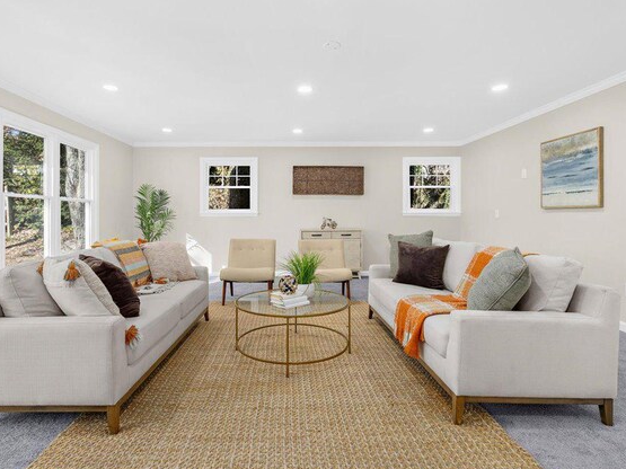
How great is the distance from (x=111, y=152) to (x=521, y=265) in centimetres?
594

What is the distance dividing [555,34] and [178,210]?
18.8 feet

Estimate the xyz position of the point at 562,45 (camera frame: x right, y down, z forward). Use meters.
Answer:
(1.96, -1.50, 2.94)

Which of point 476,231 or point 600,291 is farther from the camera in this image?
point 476,231

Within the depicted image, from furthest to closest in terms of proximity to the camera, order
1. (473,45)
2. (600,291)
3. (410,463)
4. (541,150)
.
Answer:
(541,150) > (473,45) > (600,291) > (410,463)

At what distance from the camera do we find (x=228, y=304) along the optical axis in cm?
442

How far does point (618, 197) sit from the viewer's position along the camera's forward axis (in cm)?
369

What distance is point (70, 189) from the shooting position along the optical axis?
4810mm

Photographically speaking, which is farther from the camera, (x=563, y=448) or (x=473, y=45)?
(x=473, y=45)

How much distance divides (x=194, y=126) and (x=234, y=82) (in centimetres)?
202

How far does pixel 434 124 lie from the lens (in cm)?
543

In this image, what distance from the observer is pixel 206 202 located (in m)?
6.50

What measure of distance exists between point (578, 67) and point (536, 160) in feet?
5.20

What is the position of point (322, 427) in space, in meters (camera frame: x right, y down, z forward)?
(0.04, 1.00, 1.88)

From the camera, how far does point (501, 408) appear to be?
2.14 m

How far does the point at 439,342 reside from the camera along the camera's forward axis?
2.11m

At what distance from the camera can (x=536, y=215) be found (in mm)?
4825

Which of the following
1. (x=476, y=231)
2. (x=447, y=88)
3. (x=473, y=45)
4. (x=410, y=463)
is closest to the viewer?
(x=410, y=463)

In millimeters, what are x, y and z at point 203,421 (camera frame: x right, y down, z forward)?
(-588, 997, 1899)

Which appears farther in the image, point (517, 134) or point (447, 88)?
point (517, 134)

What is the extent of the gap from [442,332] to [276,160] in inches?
198

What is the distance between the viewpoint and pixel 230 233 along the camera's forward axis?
650cm

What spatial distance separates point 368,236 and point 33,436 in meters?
5.56
